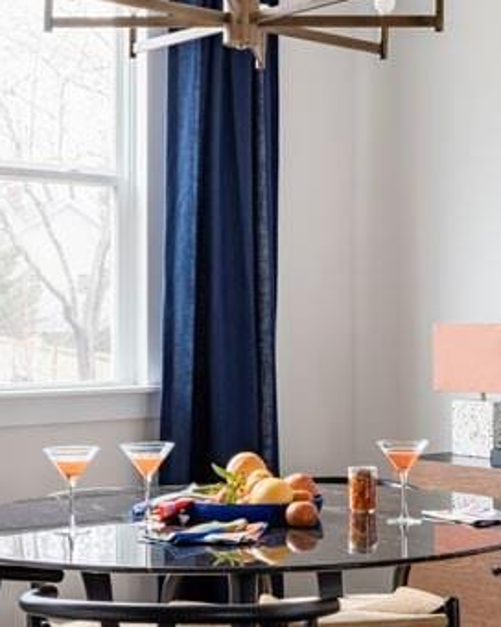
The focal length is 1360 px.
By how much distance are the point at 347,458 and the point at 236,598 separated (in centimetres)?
249

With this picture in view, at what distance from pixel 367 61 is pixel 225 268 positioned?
44.2 inches

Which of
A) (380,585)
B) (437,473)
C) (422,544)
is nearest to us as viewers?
(422,544)

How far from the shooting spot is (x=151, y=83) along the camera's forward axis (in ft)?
15.6

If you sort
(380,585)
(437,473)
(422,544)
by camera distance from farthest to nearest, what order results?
(380,585)
(437,473)
(422,544)

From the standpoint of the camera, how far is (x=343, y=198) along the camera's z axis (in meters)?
5.27

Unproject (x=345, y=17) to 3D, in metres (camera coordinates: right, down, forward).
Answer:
(0.20, -0.63, 2.89)

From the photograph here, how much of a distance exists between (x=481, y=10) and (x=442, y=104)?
0.37m

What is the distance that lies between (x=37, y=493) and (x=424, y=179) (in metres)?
1.82

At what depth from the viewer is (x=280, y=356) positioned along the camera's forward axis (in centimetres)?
507

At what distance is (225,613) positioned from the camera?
7.15ft

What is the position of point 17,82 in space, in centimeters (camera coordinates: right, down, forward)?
(-76, -76, 453)

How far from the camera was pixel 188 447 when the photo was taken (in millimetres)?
4621

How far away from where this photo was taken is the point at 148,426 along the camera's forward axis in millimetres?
4732

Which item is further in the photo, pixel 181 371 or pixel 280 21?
pixel 181 371

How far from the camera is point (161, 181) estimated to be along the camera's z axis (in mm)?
4789

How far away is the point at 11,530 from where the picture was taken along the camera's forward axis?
2.91m

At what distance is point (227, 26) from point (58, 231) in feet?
5.91

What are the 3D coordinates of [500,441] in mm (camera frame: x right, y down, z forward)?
(819, 420, 4430)

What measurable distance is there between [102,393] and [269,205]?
89cm

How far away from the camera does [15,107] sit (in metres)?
4.53

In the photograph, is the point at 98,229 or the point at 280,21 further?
the point at 98,229
